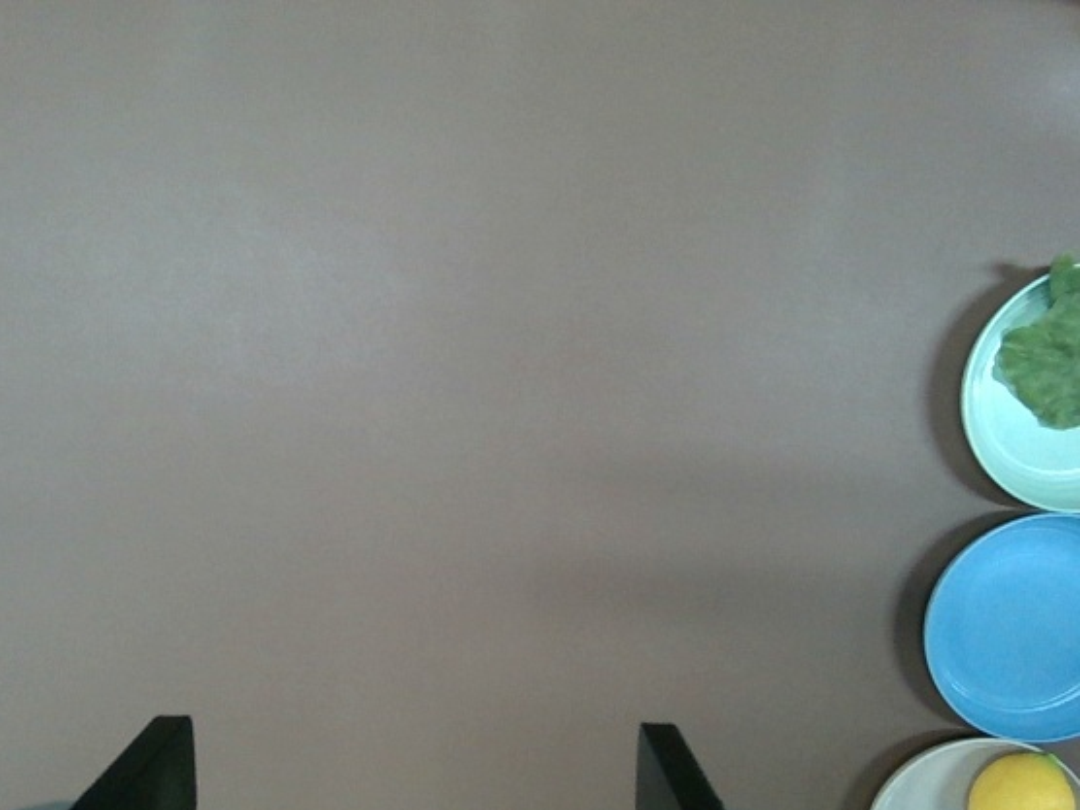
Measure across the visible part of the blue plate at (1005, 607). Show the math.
Actual size ≈ 18.1 cm
Edge pixels: (1002, 525), (1002, 737)
Apparent size = 737 − 525 = 212 px
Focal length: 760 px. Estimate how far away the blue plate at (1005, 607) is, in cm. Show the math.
Depth = focal length × actual size ÷ apparent size = 760 × 18.1 ÷ 212 = 64.9 cm
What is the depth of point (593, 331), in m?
0.61
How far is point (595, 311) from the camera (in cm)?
60.9
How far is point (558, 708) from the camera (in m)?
0.65
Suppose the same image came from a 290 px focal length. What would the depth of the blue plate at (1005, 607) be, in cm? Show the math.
Depth = focal length × actual size ÷ apparent size = 290 × 18.1 ÷ 212 = 24.8 cm
